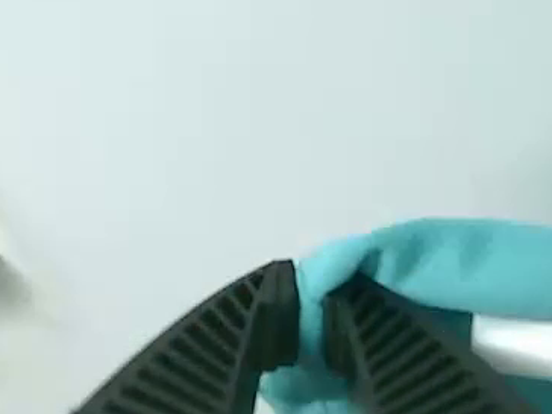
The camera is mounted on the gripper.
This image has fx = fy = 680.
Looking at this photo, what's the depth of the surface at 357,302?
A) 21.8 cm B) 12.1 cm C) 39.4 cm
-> B
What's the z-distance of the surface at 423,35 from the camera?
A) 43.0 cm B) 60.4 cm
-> A
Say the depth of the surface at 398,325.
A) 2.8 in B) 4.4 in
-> B
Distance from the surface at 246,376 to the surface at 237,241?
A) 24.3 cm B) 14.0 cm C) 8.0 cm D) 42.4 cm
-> D
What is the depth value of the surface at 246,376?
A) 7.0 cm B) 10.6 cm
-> B
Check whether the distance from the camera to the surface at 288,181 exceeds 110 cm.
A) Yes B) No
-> B
